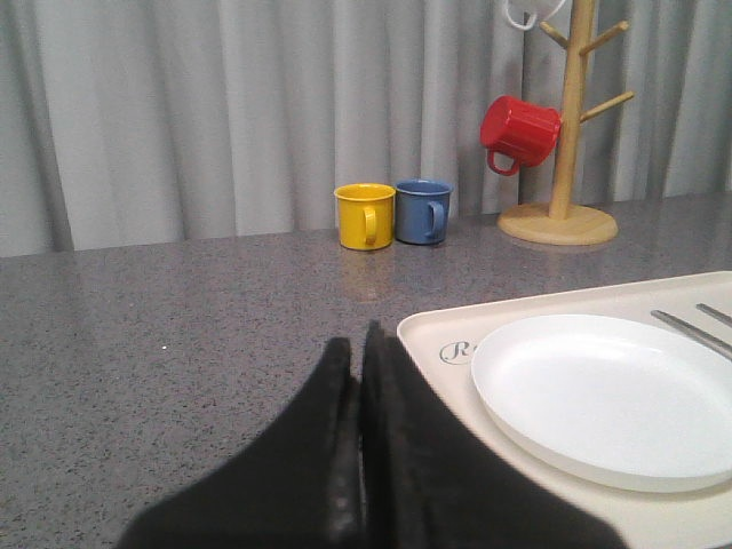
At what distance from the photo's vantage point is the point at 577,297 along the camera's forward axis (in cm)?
54.0

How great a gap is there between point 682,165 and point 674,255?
0.934 feet

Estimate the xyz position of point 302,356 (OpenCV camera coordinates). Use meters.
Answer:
(-0.053, 0.089, 0.465)

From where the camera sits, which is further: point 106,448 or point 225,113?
point 225,113

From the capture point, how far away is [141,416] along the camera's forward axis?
0.393 metres

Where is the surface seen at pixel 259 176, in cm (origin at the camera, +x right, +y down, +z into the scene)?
(-14.2, -9.5, 73.8)

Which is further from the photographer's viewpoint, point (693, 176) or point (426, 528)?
point (693, 176)

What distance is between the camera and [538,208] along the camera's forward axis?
31.87 inches

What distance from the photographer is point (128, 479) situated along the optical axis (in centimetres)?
33.7

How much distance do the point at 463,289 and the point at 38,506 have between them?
403 mm

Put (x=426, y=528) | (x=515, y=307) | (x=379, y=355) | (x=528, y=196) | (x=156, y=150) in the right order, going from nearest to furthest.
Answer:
(x=426, y=528) → (x=379, y=355) → (x=515, y=307) → (x=156, y=150) → (x=528, y=196)

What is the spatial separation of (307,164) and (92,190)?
0.877 ft

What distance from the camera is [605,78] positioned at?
32.08 inches

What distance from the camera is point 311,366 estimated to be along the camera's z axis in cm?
44.7

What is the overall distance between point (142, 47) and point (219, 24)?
0.092 m

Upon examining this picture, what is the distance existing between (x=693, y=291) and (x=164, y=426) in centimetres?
50.1

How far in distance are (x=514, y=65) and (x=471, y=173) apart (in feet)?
0.513

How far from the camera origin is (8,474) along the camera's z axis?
343mm

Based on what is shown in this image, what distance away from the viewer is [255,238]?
754mm

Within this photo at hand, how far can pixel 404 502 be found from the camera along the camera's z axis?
6.9 centimetres

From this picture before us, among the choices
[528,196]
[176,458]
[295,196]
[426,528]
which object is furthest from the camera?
[528,196]

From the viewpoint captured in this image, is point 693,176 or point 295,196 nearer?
point 295,196

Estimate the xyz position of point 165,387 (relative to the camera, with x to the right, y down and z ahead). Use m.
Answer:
(-0.153, 0.105, 0.427)
